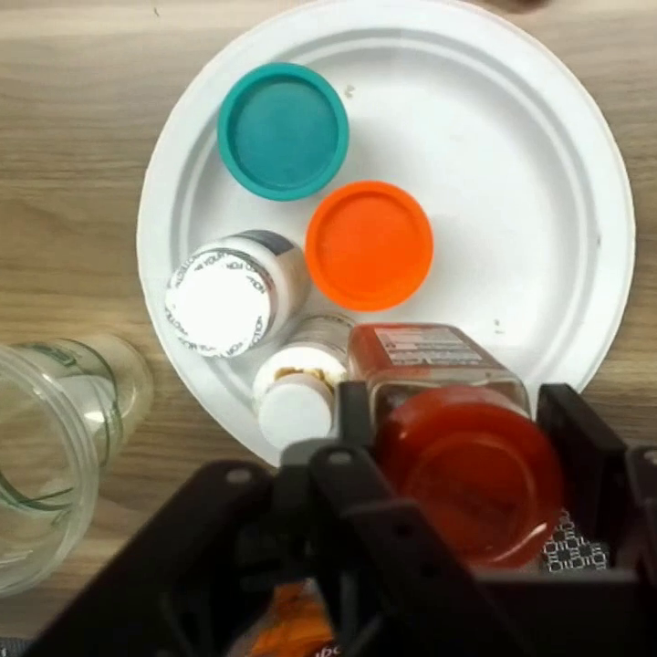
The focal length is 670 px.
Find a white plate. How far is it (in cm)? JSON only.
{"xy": [475, 121], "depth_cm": 29.7}
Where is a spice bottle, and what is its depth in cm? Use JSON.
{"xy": [241, 284], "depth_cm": 23.9}
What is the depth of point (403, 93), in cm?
29.8
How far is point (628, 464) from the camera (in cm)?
12.5
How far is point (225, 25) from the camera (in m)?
0.30
